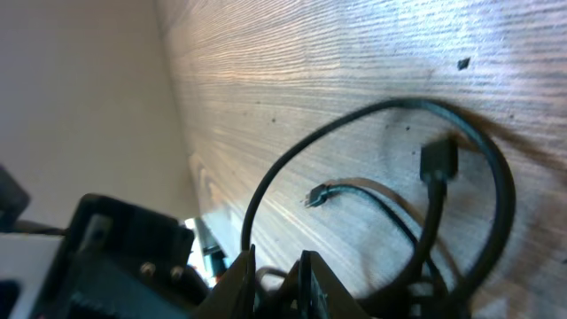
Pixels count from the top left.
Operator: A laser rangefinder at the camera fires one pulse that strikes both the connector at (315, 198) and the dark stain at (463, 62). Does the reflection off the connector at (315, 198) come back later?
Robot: Yes
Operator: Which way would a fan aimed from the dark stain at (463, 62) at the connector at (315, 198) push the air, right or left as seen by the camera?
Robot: Left
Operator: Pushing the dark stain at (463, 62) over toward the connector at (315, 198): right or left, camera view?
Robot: Left
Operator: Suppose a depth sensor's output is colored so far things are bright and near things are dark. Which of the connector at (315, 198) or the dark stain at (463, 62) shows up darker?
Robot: The dark stain
